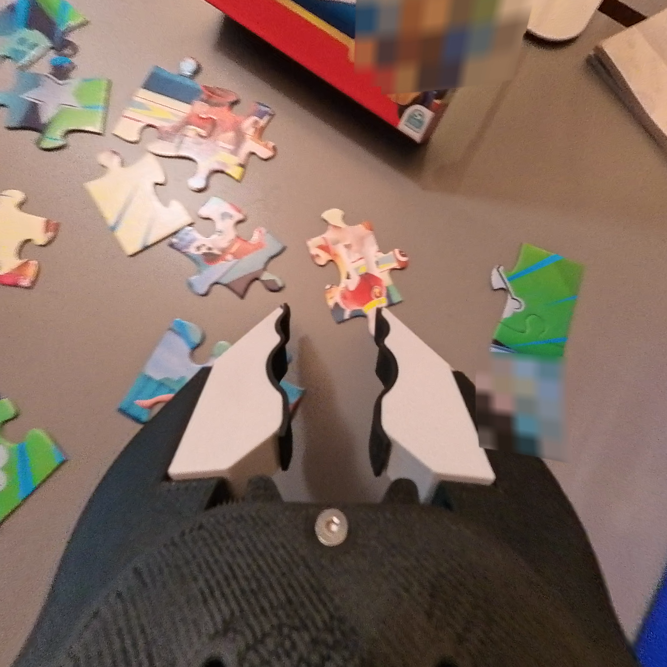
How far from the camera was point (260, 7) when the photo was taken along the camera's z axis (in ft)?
0.546

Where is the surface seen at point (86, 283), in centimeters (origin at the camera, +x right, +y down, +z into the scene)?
(-14.8, -3.0, 16.8)

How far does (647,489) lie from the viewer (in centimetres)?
16.7

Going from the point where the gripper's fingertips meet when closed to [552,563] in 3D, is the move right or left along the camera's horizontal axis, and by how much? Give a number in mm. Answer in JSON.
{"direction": "right", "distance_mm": 38}

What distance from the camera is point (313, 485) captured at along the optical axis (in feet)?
0.517

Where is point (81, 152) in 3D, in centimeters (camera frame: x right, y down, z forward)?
(-16.3, -11.7, 18.1)

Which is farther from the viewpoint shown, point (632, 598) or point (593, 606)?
point (632, 598)

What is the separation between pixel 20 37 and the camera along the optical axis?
0.625ft

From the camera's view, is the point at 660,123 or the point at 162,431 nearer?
the point at 162,431

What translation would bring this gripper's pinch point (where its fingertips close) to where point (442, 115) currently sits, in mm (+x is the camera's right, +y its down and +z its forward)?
(71, -128, 30)

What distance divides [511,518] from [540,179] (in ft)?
0.754

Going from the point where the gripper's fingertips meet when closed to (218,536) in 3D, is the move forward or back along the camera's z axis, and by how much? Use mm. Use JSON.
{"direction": "back", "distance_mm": 104}

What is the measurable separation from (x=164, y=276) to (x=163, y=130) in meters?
0.101

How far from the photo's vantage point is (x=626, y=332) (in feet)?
0.596

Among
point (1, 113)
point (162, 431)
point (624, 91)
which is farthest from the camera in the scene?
point (624, 91)

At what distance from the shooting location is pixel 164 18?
0.200 metres

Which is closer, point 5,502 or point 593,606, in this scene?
point 593,606

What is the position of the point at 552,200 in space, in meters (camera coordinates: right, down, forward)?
(0.152, -0.092, 0.194)

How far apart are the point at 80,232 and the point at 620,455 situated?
1.170ft

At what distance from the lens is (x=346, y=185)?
0.188m

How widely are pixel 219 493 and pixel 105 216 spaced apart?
196mm

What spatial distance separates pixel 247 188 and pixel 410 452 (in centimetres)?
18.7

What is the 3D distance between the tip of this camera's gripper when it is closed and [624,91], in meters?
0.277

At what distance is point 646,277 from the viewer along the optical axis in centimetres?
18.8

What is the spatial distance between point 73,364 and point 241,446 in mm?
157

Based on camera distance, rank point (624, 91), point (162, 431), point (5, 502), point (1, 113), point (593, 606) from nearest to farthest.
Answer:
point (593, 606) → point (162, 431) → point (5, 502) → point (1, 113) → point (624, 91)

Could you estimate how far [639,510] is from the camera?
0.164 m
